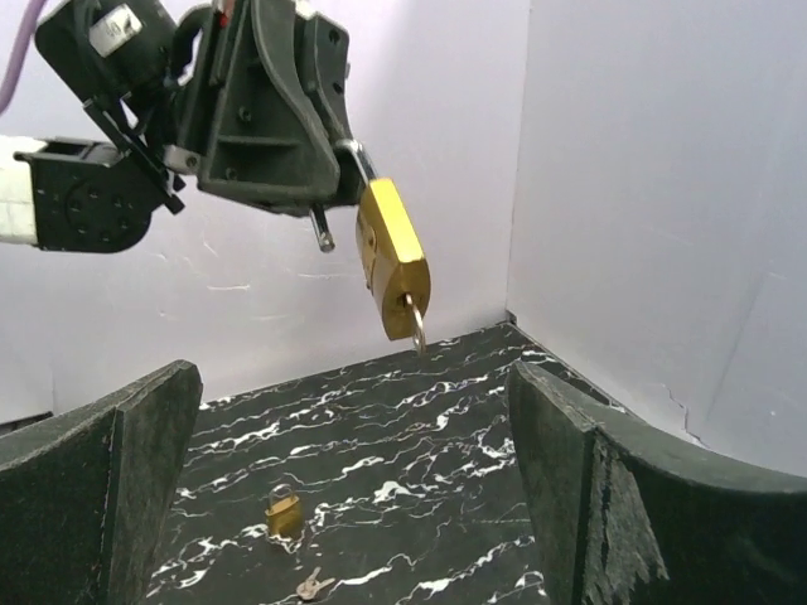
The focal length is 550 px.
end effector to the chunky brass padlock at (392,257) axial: 1.7 in
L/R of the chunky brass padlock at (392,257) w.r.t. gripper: right
